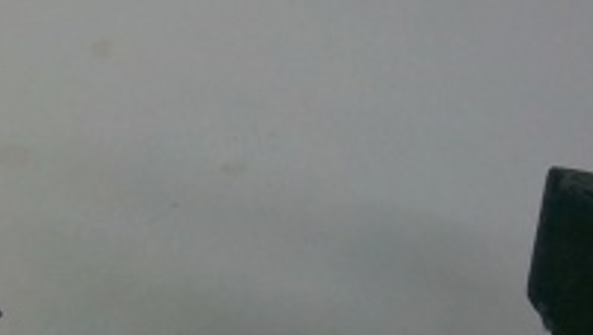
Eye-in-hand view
> Could you estimate how far pixel (10, 197) is from the camera?
15.8 cm
> Next: pixel (360, 84) or pixel (206, 303), which is closer to the camera?
pixel (206, 303)
> Check whether the distance from the camera to pixel (4, 123) exceeds 20 cm.
nope
> What distance separates pixel (188, 54) from the camera?
18.9 cm
> How far into the scene is pixel (327, 176), counting from the camera?
16.6 cm
> Estimate the real-world distance between pixel (327, 176) and pixel (360, 84).
3.3 cm
> Checking: how far is pixel (532, 128) from my camera right now?
17.8 cm
